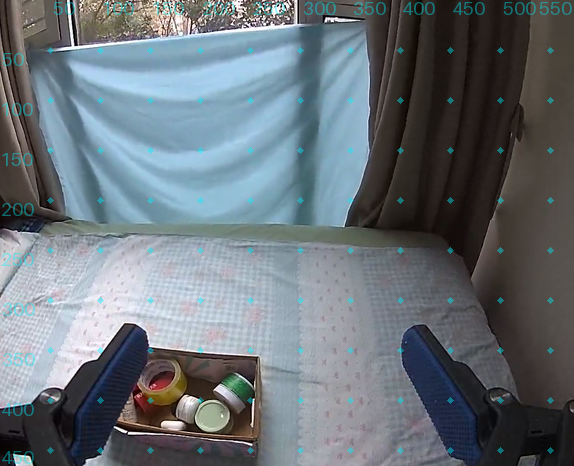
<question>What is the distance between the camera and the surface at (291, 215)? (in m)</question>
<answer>1.272 metres</answer>
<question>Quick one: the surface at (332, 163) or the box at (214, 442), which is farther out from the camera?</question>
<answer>the surface at (332, 163)</answer>
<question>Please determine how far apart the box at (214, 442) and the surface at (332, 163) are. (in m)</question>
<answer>0.956 metres</answer>
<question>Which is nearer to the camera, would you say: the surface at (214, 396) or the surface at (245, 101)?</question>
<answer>the surface at (214, 396)</answer>
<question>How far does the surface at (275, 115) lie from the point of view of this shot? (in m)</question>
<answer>1.032 metres</answer>
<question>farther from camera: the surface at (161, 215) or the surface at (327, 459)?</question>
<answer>the surface at (161, 215)</answer>
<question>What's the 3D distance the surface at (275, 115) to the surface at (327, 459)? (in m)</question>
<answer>0.987 metres</answer>
